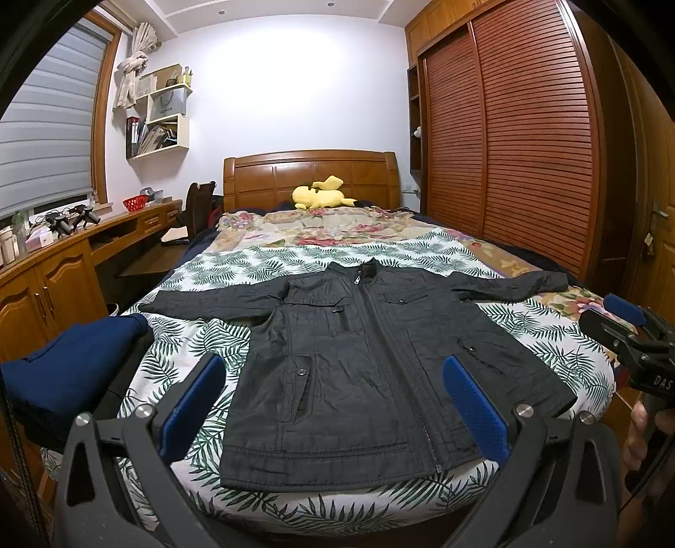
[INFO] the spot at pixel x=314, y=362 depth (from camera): 0.426 metres.
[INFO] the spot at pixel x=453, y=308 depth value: 0.563 metres.
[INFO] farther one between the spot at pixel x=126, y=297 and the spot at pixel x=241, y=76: The spot at pixel x=241, y=76.
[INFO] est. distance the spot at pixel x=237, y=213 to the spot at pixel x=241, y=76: 1.283 metres.
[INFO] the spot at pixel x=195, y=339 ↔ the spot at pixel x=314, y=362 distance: 0.271 metres.
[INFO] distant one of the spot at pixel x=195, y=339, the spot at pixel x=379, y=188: The spot at pixel x=379, y=188.
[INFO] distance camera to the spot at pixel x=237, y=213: 1.711 metres.
